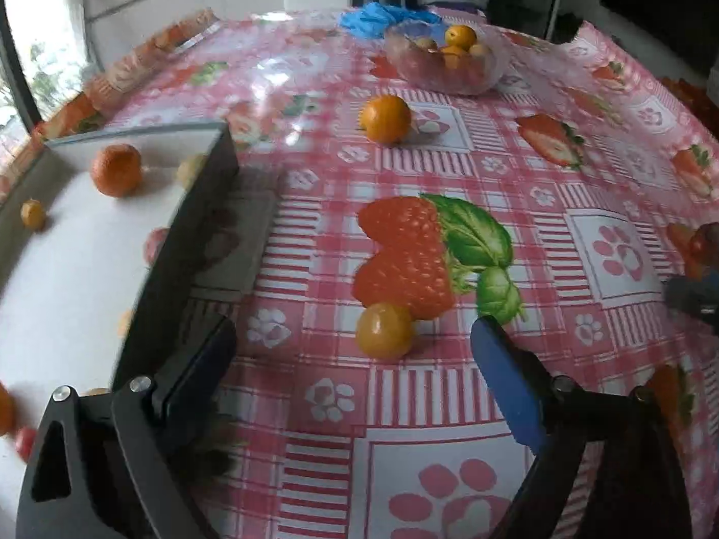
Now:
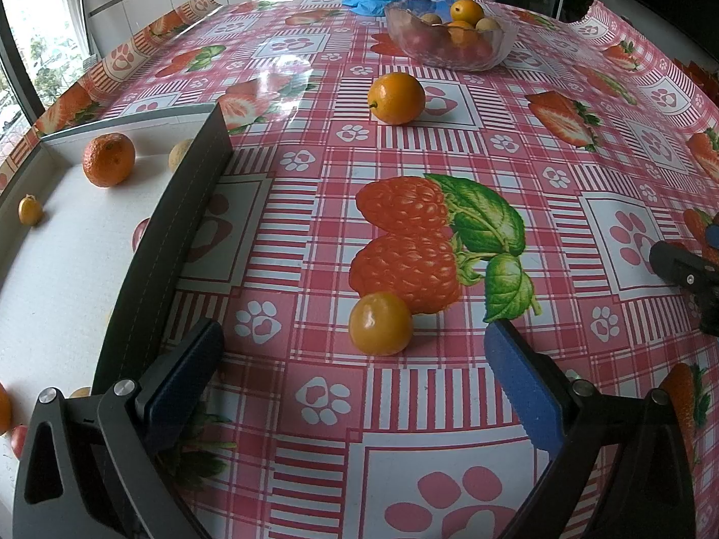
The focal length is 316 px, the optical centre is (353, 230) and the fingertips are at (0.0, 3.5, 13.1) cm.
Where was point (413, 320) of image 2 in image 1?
[413, 326]
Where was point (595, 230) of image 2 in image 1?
[579, 245]
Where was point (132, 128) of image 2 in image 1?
[140, 140]
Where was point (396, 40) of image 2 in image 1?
[394, 64]
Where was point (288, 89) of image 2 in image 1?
[290, 109]
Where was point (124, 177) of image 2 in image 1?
[132, 188]
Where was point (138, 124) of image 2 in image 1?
[146, 137]
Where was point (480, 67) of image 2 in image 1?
[473, 91]
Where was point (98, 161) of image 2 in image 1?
[108, 171]
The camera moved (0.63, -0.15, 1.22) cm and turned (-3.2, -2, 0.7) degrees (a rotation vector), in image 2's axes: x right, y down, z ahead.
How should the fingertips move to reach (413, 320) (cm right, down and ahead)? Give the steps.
Match in image 1: (413, 326)
Lens distortion: small
Corrected for the turn = (413, 326) rotated by (3.2, 2, -0.7) degrees = (425, 307)
Shift in y = 307 - 320 = -13 px
Pixels from centre = 307 - 230 = 77 px
Depth = (focal length * move down - pixels from centre * move ahead) / shift = (316 * (-0.15) - 77 * 1.22) / (-13) = (-47.4 - 93.94) / (-13) = -141.34 / (-13) = 10.9 cm
Right of the camera = (x - centre x) * depth / focal length = (413 - 353) * 10.9 / 316 = 2.1 cm
Down from the camera = (y - centre y) * depth / focal length = (320 - 230) * 10.9 / 316 = 3.1 cm
From the fingertips = (right, down, depth) - fingertips = (2.1, 3.1, 10.9) - (0.0, 3.5, 13.1) = (2.1, -0.4, -2.2) cm
Would the fingertips close on that exact spot? maybe
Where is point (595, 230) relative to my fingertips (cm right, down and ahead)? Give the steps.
Match in image 1: (579, 245)
Lens distortion: too large to triangulate
Depth by eye ~ 13.7 cm
Right of the camera ~ 13.4 cm
Down from the camera ~ 0.0 cm
From the fingertips = (right, down, depth) - fingertips = (13.4, 0.0, 13.7) - (0.0, 3.5, 13.1) = (13.4, -3.5, 0.6) cm
Would the fingertips close on that exact spot? no
